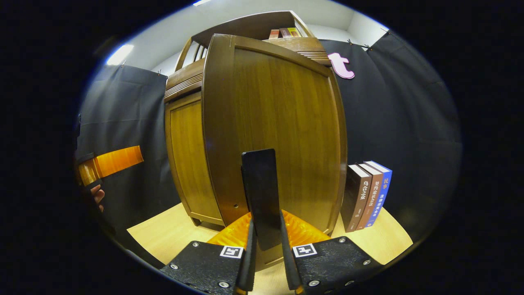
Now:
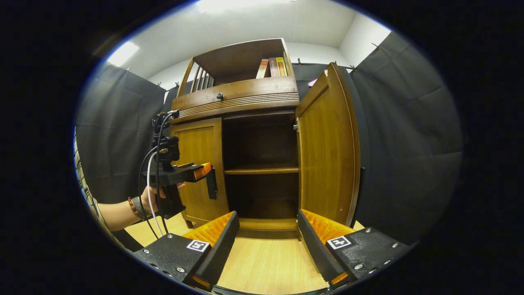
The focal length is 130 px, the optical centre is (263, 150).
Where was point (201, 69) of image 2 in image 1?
[202, 47]
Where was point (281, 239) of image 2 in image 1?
hidden
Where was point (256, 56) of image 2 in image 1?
[264, 29]
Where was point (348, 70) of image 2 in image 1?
[364, 49]
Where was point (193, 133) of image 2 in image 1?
[190, 108]
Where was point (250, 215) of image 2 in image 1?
hidden
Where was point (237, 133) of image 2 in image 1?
hidden
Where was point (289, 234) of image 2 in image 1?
hidden
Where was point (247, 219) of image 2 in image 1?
hidden
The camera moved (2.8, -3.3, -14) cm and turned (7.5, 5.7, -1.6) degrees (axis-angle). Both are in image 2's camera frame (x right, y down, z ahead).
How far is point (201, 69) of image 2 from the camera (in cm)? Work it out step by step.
Same point in image 1: (202, 47)
Lens distortion: too large to triangulate
Estimated depth ≈ 74.5 cm
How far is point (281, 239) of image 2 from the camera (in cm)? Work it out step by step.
Same point in image 1: hidden, so can't triangulate
Estimated depth ≈ 47.3 cm
